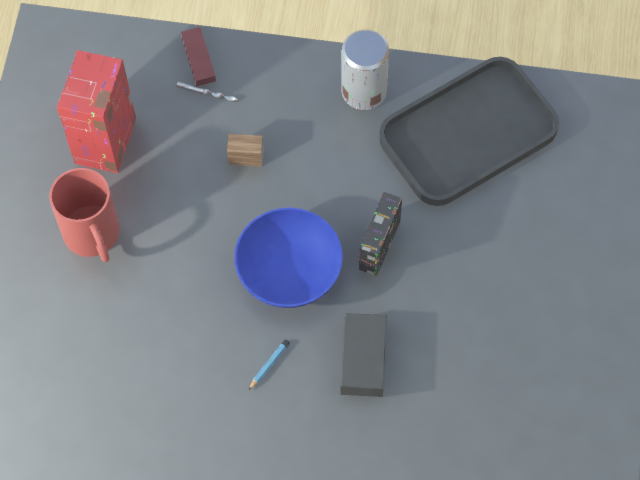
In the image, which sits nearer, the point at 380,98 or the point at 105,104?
the point at 105,104

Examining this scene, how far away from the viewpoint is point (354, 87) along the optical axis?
2314mm

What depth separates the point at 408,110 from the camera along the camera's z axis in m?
2.354

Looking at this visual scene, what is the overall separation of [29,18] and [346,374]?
0.744 metres

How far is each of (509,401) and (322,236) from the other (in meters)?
0.342

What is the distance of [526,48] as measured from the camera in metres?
3.364

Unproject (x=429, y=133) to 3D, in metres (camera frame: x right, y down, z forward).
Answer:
(0.157, -0.153, 2.352)

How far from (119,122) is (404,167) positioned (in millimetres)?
404

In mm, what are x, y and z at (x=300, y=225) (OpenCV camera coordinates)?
(-27, -20, 2272)

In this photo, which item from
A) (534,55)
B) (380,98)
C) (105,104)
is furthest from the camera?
(534,55)

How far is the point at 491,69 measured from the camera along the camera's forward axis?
2.395 metres

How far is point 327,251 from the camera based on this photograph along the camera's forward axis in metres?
2.260

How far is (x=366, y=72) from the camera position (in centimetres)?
226.9

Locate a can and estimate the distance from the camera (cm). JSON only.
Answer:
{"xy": [364, 69], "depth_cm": 226.3}

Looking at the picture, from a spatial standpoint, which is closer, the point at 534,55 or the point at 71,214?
the point at 71,214

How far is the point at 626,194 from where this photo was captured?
7.586 feet

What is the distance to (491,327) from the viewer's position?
2.230 metres

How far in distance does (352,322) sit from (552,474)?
0.331 meters
